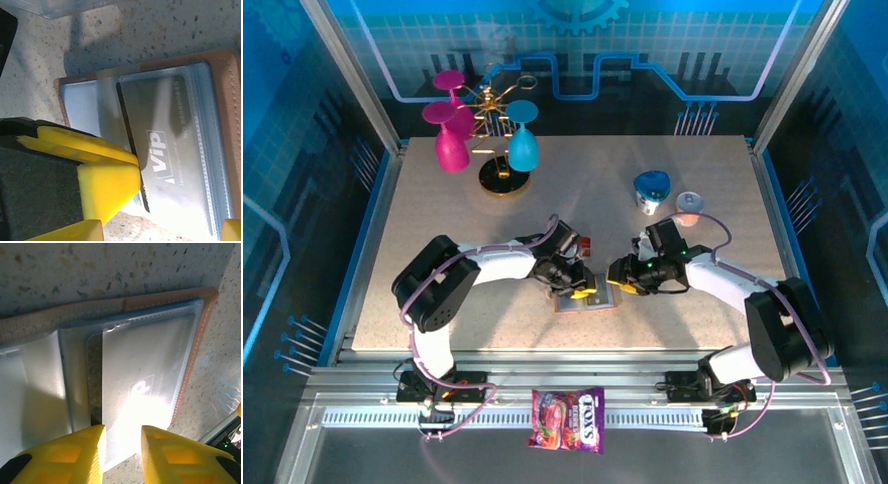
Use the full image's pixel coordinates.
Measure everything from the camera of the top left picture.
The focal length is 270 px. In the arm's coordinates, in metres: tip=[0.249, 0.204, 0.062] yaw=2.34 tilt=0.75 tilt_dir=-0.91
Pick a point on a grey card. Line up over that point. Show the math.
Grey card: at (177, 150)
Where the gripper would land: (227, 180)
Error right in the picture ~ -0.027 m
Error up in the picture ~ 0.007 m
Picture right, in the arm's axes = (cos(yaw), sin(yaw)) = (cos(2.34), sin(2.34)) = (-0.696, 0.718)
Picture up, in the arm's axes = (-sin(yaw), cos(yaw)) = (-0.718, -0.696)
Move = error right * picture right + error up * picture up = -0.027 * (-0.696, 0.718) + 0.007 * (-0.718, -0.696) = (0.014, -0.024) m
Target = tip + move = (0.249, 0.204) + (0.014, -0.024) = (0.263, 0.180) m
Distance to move = sqrt(0.014**2 + (-0.024)**2) = 0.028 m
Lined up before the move (within 0.02 m)? 0.028 >= 0.02, so no
